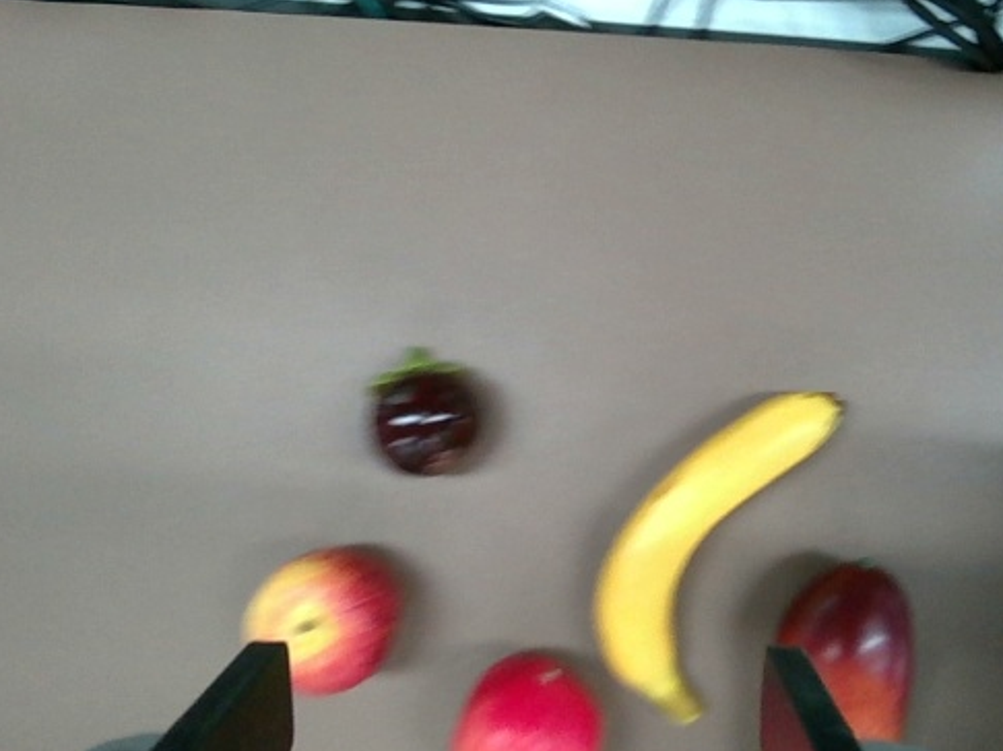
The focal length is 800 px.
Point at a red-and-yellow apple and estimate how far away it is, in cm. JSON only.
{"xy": [322, 617], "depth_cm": 39.9}
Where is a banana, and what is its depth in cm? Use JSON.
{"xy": [684, 541], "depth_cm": 40.9}
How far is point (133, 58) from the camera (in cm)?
48.3
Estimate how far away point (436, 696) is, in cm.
45.4
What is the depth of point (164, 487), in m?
0.471
